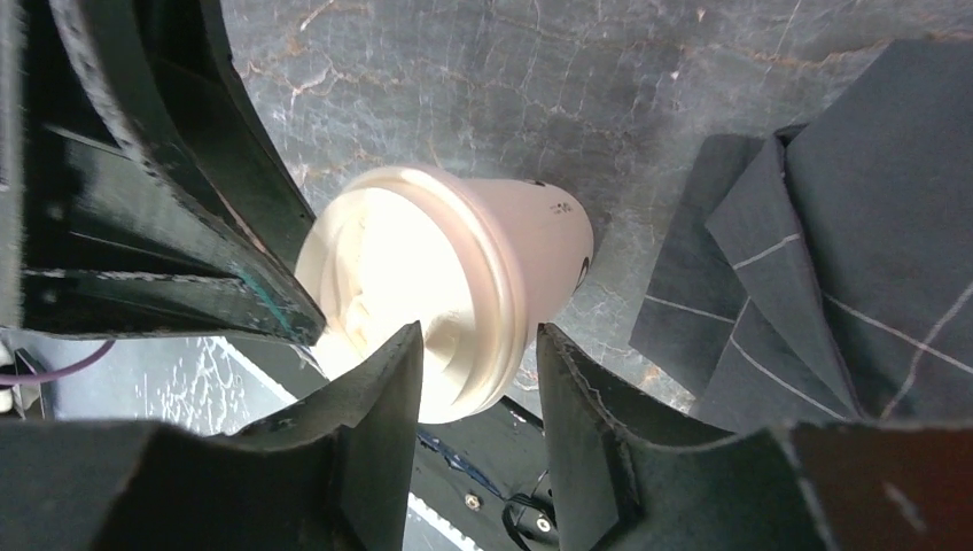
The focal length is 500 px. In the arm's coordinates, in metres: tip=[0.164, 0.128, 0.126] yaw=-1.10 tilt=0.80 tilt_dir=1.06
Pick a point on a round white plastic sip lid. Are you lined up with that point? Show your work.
Round white plastic sip lid: pixel (399, 261)
Where the gripper would land, going straight down: (478, 332)
Gap right in the image ≈ -0.027 m
Gap up in the image ≈ 0.020 m
Image right, in the arm's axes = (cos(yaw), sin(yaw)) = (cos(-1.10), sin(-1.10)) = (0.454, -0.891)
Image up, in the arm's axes = (-sin(yaw), cos(yaw)) = (0.891, 0.454)
Move = gap right × image right + gap up × image up = -0.027 × (0.454, -0.891) + 0.020 × (0.891, 0.454) = (0.006, 0.033) m
Target = tip + move = (0.164, 0.128) + (0.006, 0.033) = (0.170, 0.161) m
Distance to move = √(0.006² + 0.033²) = 0.034 m
Lined up (within 0.02 m)? 0.034 ≥ 0.02, so no
